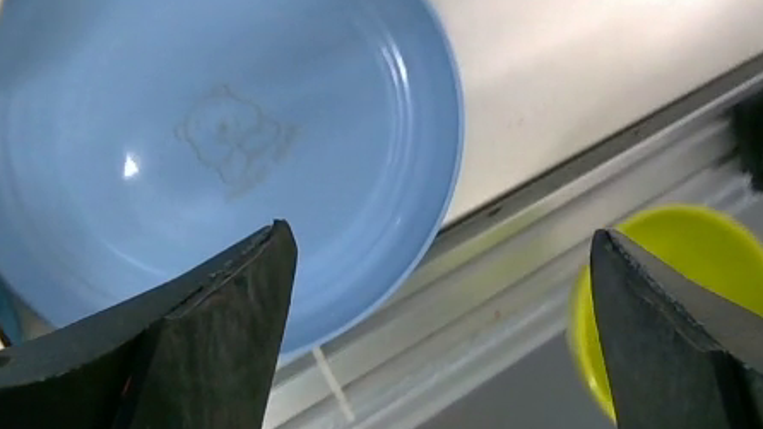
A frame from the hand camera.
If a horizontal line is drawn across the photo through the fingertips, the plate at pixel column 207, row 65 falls above it.
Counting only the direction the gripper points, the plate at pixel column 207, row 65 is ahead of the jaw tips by 125 millimeters.
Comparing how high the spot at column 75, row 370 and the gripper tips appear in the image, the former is lower.
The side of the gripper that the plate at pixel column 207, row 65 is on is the left.
